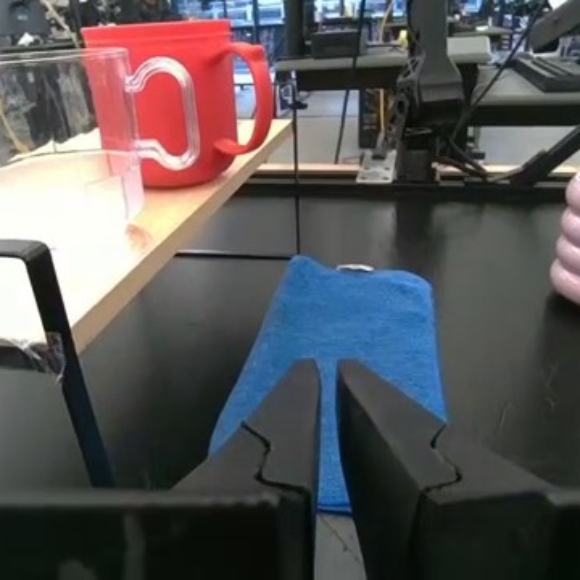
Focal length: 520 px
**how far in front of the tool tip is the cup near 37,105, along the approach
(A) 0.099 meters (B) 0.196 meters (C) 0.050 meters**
A

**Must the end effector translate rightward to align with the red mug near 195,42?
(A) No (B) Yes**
A

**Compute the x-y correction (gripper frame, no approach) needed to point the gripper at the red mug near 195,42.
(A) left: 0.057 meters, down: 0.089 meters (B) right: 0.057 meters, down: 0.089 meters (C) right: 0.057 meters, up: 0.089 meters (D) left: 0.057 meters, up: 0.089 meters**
D

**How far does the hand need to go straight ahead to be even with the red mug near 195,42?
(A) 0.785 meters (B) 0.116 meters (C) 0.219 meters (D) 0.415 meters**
C

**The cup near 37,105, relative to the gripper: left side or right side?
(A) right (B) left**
B

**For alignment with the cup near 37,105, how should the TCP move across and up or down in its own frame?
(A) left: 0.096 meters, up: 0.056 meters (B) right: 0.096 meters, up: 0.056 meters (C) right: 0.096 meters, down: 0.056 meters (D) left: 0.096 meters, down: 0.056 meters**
A

